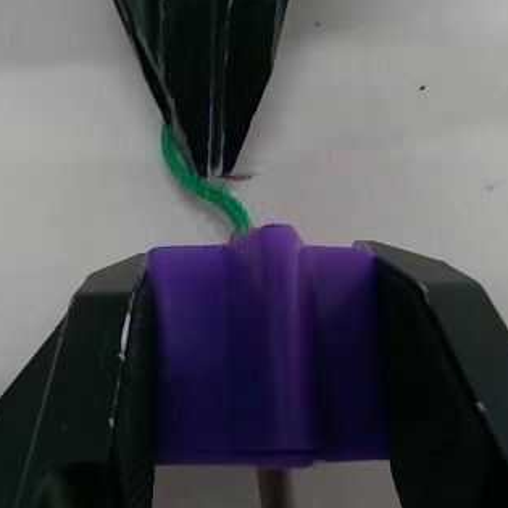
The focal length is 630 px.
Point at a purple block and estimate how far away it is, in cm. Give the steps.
Position in the image: (271, 357)
Edge pixels: (261, 228), (272, 468)
Size in pixels = √((272 − 261)² + (468 − 228)²) = 240 px
Actual size ≈ 3.0 cm
Depth = focal length × actual size / size in pixels = 630 × 3.0 / 240 = 7.9 cm
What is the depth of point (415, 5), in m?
0.122
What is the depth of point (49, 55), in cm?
11.5
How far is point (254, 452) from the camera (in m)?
0.077
